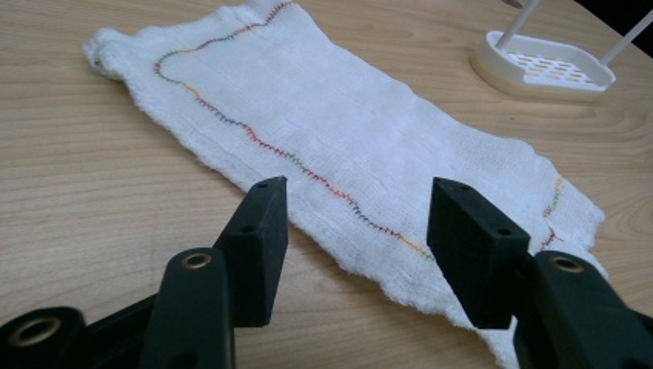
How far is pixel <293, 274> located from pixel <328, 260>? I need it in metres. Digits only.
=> 0.018
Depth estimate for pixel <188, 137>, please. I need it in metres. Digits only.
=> 0.163
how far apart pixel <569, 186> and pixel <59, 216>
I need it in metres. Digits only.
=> 0.284
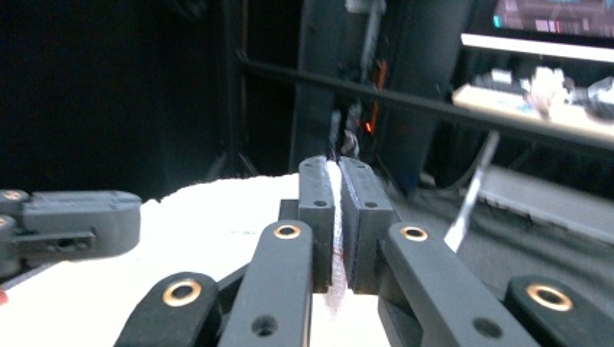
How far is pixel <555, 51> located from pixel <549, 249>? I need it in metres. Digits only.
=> 0.931
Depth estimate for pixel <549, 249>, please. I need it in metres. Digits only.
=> 1.503
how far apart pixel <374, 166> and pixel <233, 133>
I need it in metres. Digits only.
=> 1.034
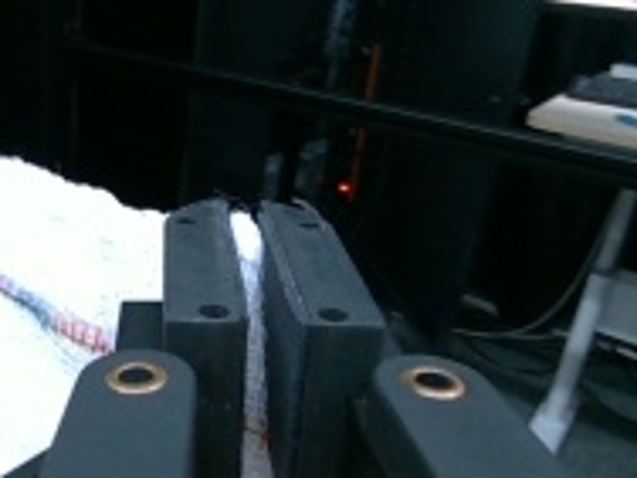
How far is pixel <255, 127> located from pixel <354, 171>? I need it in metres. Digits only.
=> 0.628
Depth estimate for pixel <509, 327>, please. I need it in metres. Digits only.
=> 2.086
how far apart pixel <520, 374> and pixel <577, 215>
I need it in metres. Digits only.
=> 0.413
